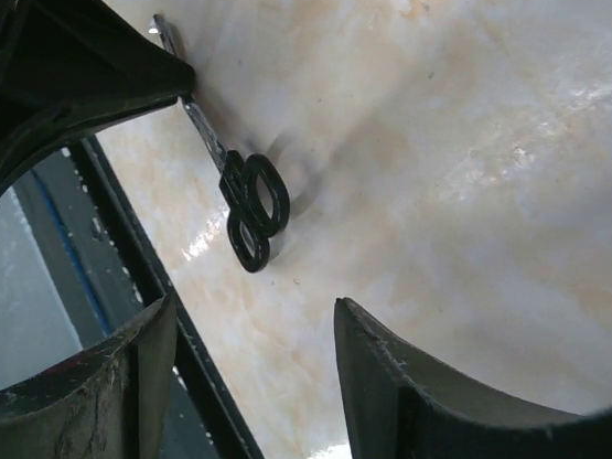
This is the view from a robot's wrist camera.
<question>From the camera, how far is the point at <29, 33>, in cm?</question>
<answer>17.8 centimeters</answer>
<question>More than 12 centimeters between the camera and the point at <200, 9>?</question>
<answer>yes</answer>
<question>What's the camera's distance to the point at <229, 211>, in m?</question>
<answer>0.243 meters</answer>
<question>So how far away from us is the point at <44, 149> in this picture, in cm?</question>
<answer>19.3 centimeters</answer>
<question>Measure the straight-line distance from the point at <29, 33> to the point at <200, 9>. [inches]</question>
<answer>3.2 inches</answer>
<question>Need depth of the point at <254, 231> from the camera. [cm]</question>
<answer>22.2 centimeters</answer>
